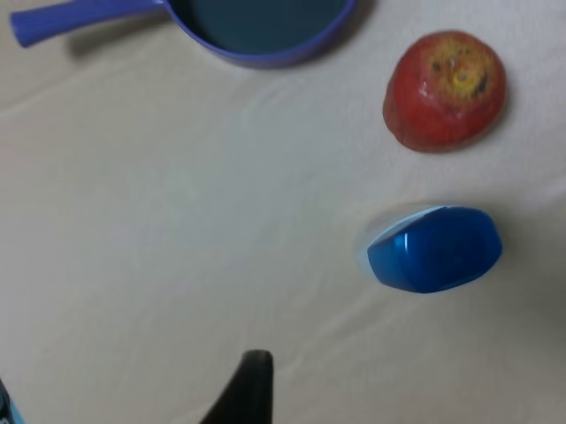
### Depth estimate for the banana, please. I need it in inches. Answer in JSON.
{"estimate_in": null}

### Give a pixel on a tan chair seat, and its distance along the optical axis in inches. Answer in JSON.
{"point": null, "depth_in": null}

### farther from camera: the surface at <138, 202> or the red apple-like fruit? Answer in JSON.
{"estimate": "surface at <138, 202>"}

